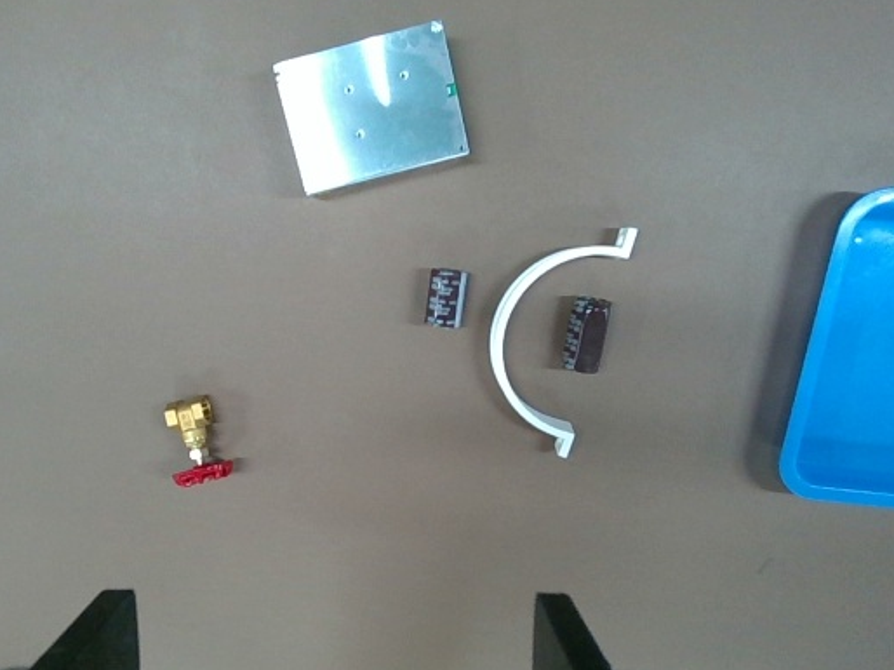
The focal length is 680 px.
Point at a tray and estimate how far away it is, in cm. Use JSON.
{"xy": [856, 435], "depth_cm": 59.6}
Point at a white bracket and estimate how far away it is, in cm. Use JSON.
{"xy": [559, 428], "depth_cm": 57.4}
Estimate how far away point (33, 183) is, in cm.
56.1
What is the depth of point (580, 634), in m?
0.130
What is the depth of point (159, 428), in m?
0.607
